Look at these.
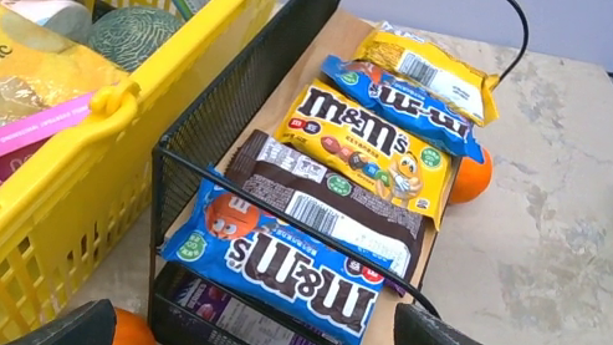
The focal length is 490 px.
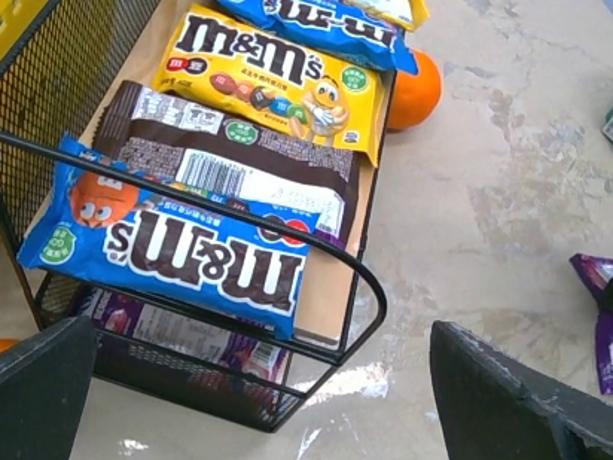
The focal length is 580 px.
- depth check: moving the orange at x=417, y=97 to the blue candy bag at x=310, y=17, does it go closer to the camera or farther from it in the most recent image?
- Closer.
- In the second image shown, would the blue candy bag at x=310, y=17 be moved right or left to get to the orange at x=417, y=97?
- Right.
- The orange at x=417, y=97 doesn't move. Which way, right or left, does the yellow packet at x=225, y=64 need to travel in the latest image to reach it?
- Right.
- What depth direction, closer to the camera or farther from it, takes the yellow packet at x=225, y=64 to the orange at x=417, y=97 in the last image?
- Farther.
